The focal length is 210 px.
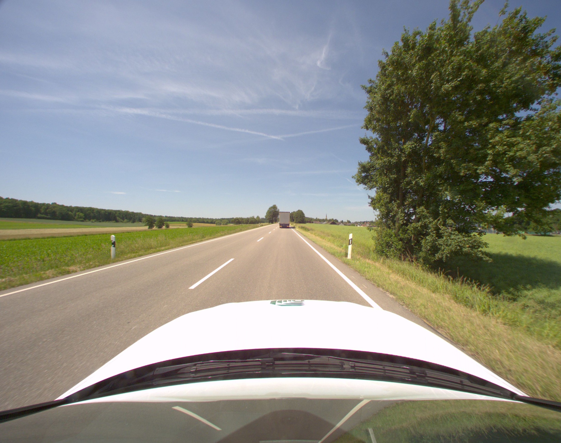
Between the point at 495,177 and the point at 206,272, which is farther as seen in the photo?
the point at 495,177

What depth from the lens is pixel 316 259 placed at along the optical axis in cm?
843

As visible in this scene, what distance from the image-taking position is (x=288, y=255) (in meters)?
9.79

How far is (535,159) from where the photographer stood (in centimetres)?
548

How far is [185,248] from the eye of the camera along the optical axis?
487 inches

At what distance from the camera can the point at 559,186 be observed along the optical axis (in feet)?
22.9

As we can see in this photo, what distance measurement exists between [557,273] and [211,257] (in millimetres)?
13612

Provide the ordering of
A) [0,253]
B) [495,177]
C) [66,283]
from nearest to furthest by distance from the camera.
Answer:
[66,283] < [495,177] < [0,253]

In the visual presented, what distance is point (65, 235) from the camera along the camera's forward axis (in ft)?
187

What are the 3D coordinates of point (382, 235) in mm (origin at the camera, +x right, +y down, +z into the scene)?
(4981, 749, 10625)

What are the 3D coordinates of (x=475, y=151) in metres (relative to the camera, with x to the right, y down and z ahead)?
(5.43, -1.94, 5.97)

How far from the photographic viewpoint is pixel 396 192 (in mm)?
10200

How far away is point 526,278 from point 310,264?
7.22m

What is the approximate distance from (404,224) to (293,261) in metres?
6.18

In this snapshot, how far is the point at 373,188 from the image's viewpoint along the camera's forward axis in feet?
42.1

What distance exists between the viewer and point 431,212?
25.2 feet

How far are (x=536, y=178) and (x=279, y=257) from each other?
8.89 meters

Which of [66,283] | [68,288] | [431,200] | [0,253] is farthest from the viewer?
[0,253]

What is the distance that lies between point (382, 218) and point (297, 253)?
5803 millimetres

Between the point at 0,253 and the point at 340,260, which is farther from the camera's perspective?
the point at 0,253

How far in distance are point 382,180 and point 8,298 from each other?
1230cm

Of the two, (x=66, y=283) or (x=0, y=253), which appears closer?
(x=66, y=283)

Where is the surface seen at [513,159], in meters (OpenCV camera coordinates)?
(6.24, -1.63, 5.73)
